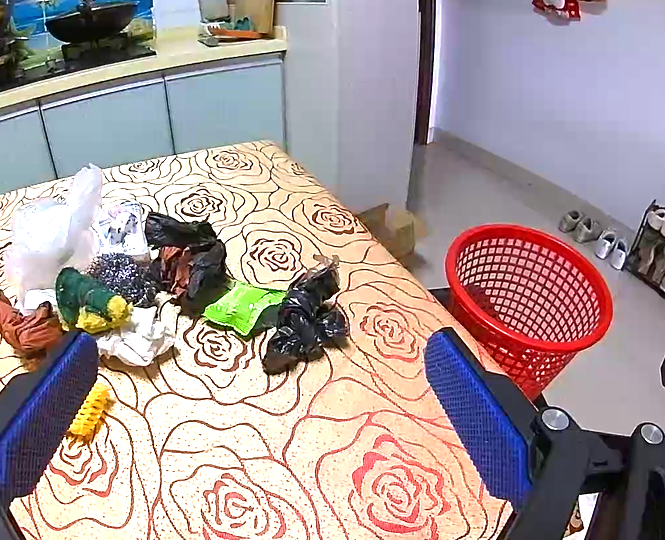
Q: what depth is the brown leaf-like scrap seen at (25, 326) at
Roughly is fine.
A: Approximately 214 mm.
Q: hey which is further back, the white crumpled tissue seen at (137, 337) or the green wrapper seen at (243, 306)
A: The green wrapper.
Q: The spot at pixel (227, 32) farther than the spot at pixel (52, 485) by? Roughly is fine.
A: Approximately 870 mm.
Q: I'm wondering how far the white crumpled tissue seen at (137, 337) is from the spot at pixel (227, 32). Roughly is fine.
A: Approximately 1123 mm.
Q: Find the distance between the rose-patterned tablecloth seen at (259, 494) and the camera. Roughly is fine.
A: Approximately 220 mm.
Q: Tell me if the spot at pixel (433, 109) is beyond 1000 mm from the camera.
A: Yes.
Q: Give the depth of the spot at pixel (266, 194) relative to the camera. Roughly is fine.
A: Approximately 513 mm.
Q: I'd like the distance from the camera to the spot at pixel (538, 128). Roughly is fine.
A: Approximately 1891 mm.
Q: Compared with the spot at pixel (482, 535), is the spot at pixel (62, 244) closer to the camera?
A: No.
